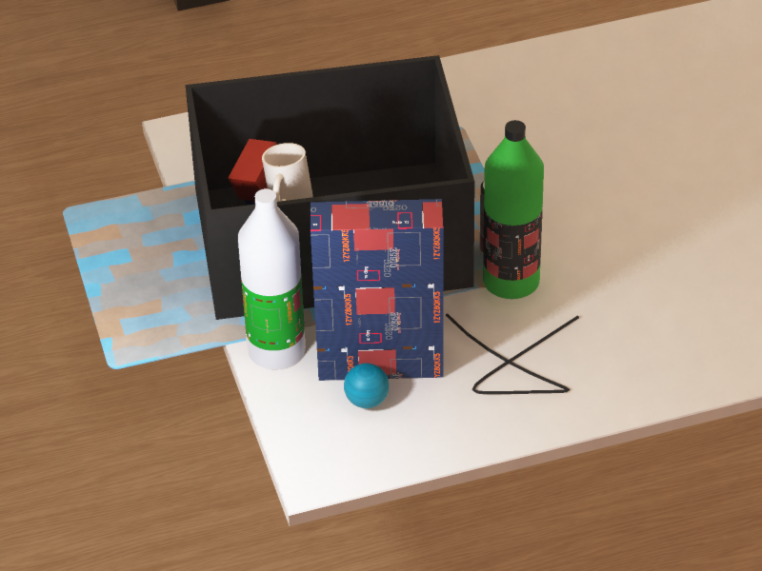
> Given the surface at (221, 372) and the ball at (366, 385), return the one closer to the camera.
ball at (366, 385)
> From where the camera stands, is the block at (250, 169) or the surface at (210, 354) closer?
block at (250, 169)
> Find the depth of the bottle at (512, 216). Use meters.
3.61
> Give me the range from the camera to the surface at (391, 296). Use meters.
3.49
